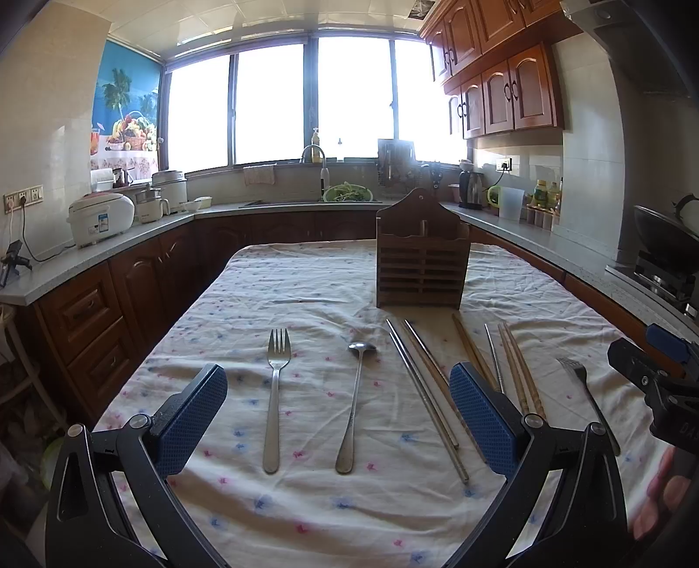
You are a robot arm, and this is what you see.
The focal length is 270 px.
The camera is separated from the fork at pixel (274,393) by 247 millimetres.
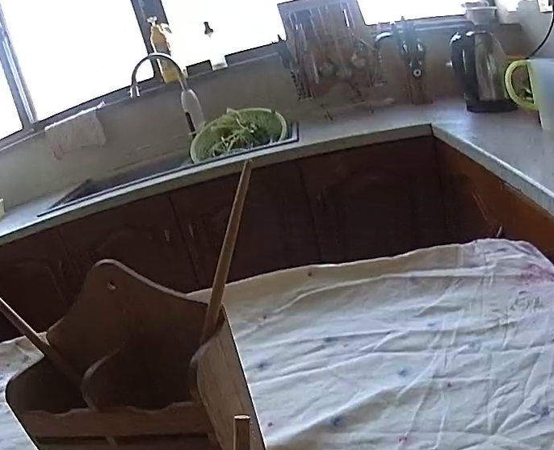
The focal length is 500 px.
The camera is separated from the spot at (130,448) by 276 millimetres.
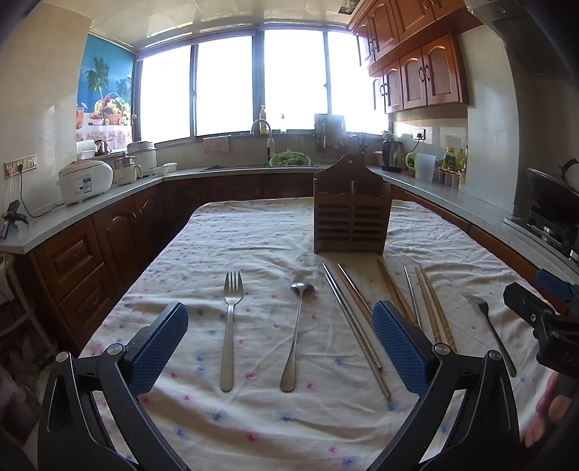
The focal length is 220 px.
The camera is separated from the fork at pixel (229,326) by 247 millimetres.
